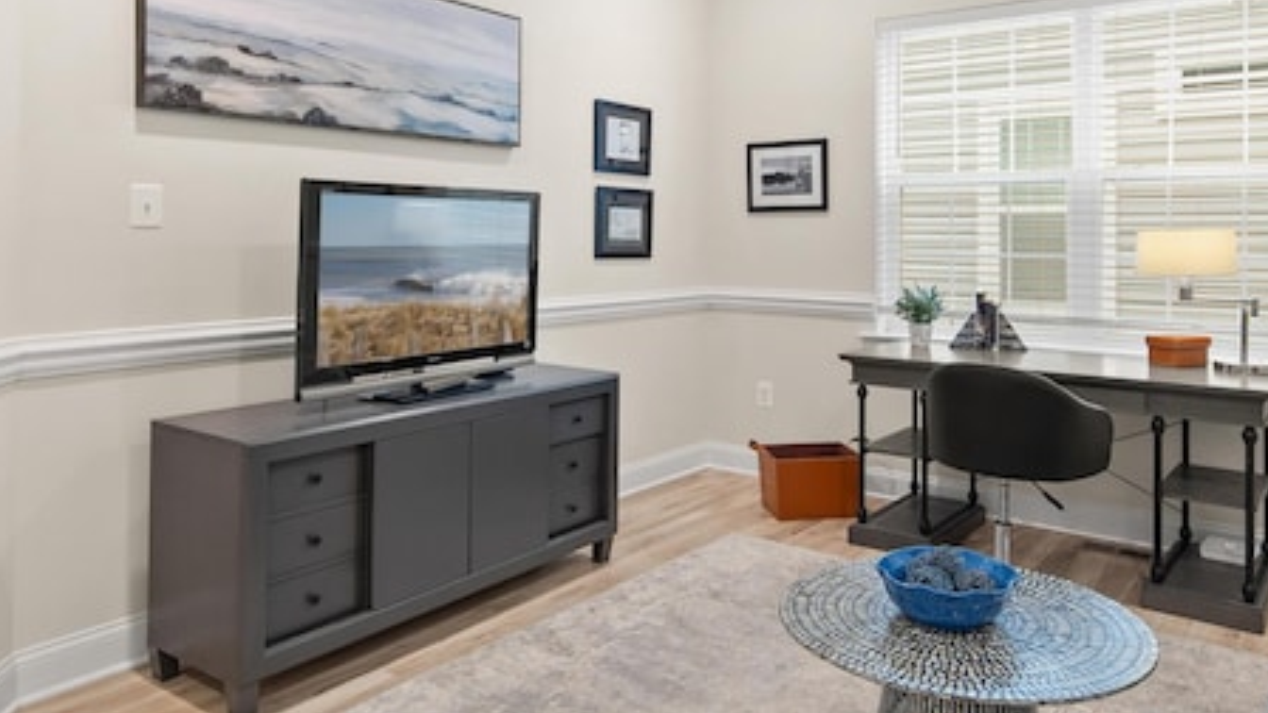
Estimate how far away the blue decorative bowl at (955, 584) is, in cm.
196.7
